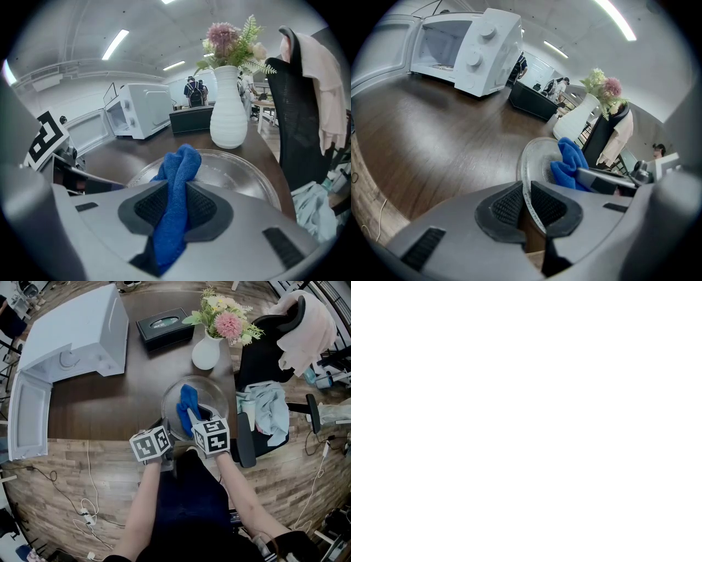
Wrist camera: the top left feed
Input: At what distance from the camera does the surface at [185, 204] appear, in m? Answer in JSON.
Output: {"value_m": 0.092}
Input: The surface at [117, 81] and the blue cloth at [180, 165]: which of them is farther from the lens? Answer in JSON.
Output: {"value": "surface at [117, 81]"}
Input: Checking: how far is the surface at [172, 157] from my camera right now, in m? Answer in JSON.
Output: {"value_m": 0.128}
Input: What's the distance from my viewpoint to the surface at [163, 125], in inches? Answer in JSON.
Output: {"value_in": 18.4}
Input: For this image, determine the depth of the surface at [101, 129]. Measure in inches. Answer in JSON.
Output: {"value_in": 19.8}
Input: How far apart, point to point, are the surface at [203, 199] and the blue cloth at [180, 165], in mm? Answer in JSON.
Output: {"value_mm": 55}
